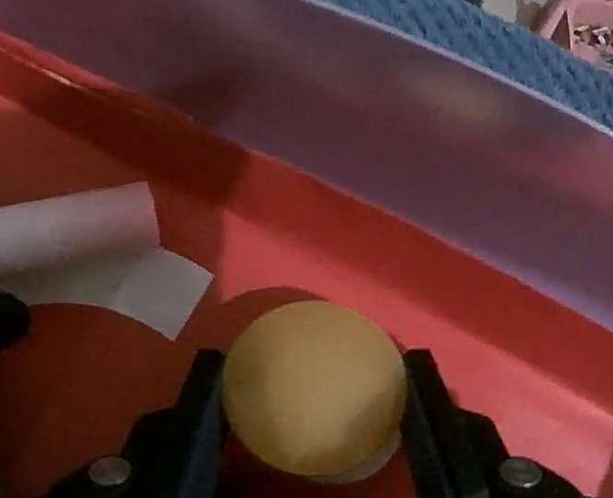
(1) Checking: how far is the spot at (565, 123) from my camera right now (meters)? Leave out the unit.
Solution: 0.082
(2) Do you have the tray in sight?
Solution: Yes.
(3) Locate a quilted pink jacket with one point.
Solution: Not in the image.
